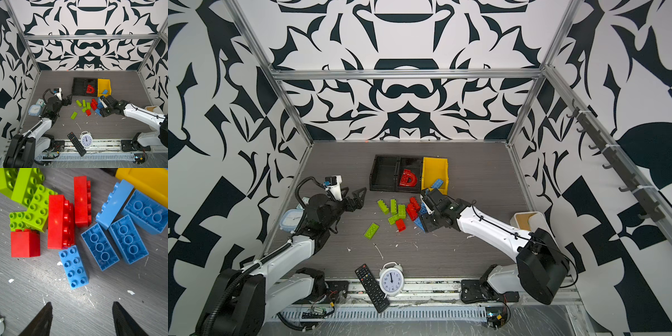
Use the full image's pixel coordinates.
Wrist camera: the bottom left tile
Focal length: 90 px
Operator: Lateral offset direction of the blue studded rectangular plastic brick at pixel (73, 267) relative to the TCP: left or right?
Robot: left
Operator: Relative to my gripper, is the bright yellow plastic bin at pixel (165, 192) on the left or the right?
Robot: right
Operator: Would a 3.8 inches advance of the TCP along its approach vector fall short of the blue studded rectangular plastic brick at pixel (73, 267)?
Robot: no
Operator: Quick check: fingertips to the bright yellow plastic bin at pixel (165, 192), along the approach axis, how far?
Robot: roughly 80 millimetres
